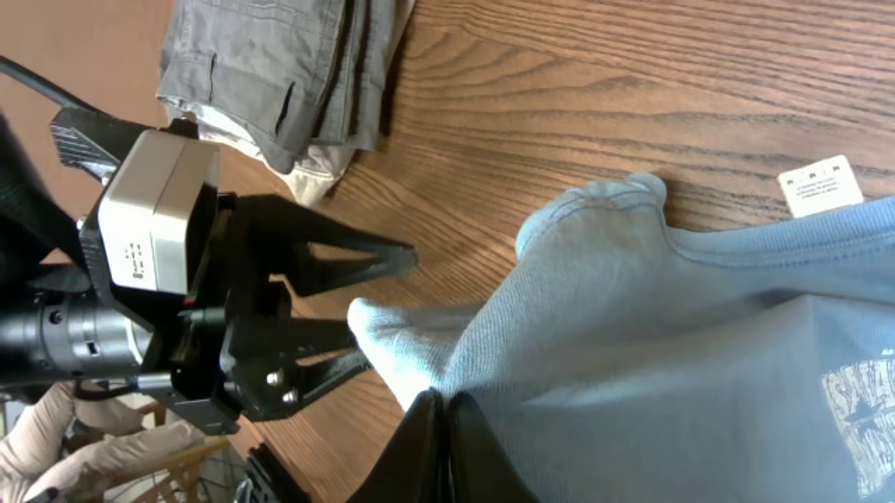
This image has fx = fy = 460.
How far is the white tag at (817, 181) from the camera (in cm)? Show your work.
Actual size ≈ 2.3 cm
Endpoints: (812, 163), (827, 210)
Apparent size = √((827 - 812)² + (210 - 163)²) = 49 px
Distance from the camera = focal length · actual size / apparent size = 460 · 2.3 / 49 = 21.6 cm
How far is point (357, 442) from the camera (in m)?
0.433
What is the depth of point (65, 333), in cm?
19.0
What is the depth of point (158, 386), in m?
0.170
